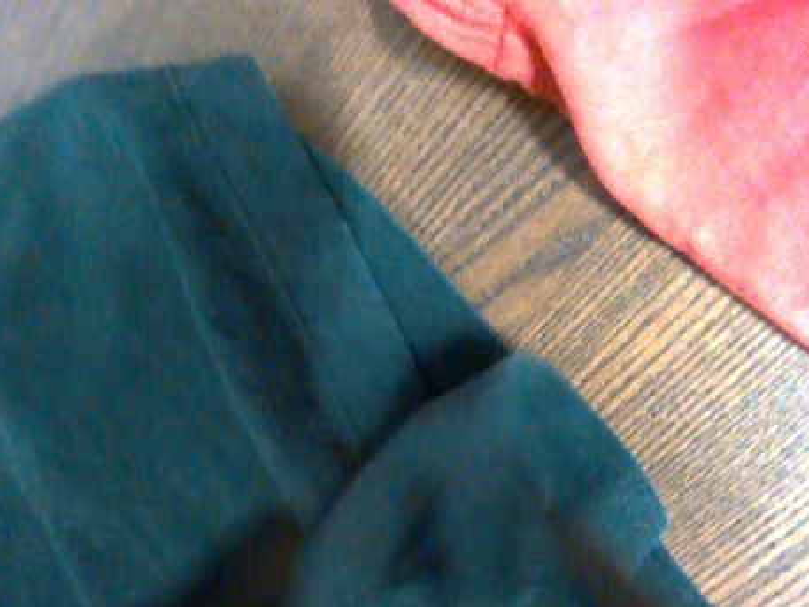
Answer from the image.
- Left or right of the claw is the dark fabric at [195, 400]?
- Left
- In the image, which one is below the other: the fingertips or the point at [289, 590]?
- The point at [289, 590]
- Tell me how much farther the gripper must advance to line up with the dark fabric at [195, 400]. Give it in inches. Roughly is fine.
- Roughly 3 inches
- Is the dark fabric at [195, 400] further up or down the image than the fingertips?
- Up
